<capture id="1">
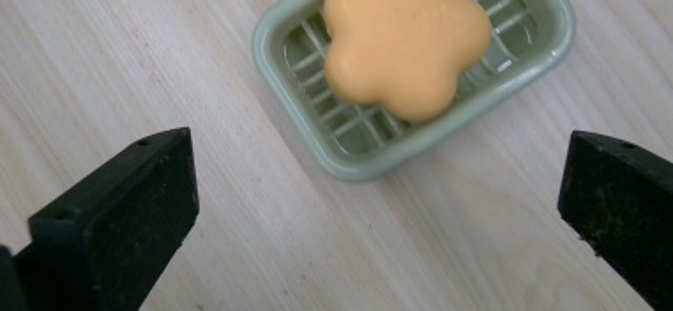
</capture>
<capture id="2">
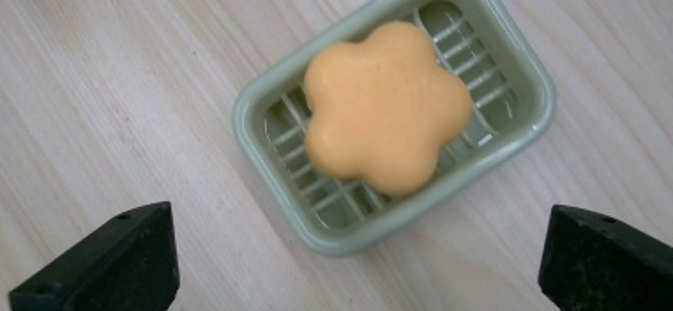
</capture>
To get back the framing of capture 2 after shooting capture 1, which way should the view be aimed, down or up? up
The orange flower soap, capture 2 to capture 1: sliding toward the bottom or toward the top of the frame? toward the top
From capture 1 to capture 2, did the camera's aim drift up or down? up
